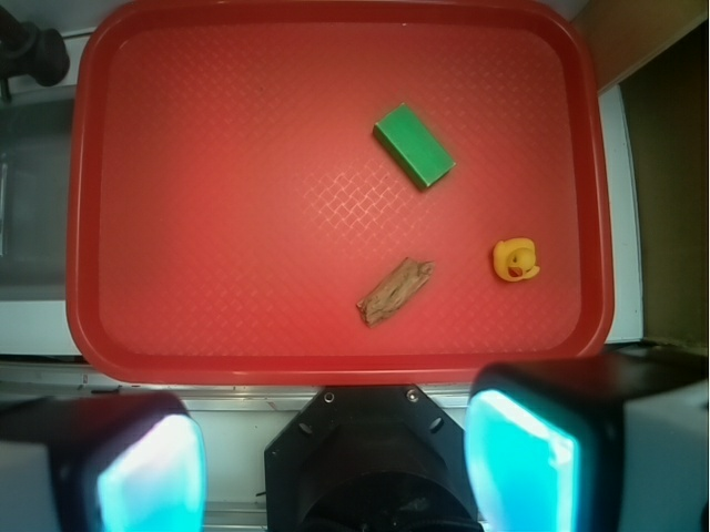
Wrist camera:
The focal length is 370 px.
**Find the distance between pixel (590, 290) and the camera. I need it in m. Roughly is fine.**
0.28

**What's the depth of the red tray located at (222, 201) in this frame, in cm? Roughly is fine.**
27

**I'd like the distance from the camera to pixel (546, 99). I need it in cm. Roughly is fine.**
29

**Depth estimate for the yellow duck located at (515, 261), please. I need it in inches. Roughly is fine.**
10

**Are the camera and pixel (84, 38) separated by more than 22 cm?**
Yes

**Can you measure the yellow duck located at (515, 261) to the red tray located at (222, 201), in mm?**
221

